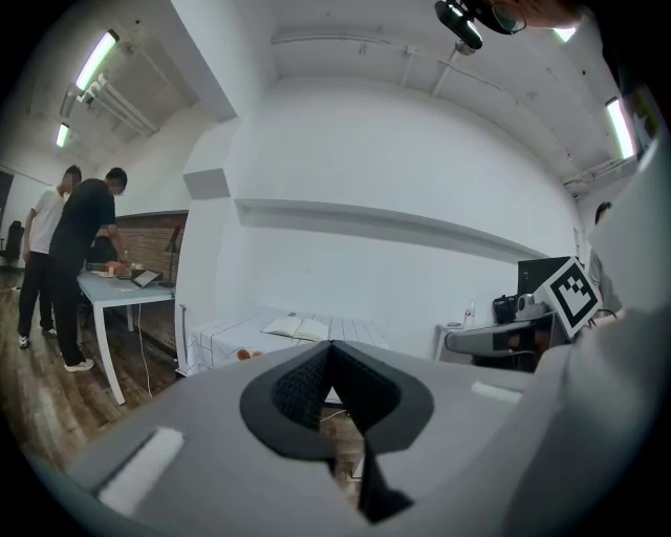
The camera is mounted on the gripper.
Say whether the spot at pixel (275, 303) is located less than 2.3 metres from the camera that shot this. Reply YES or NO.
YES

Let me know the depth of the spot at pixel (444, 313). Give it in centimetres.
106.9 centimetres

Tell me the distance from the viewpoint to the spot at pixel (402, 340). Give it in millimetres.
1058 millimetres

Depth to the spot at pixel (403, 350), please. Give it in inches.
41.5 inches

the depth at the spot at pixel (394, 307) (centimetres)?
107.3 centimetres

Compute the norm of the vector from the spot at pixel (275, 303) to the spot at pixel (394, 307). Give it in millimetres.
856 millimetres

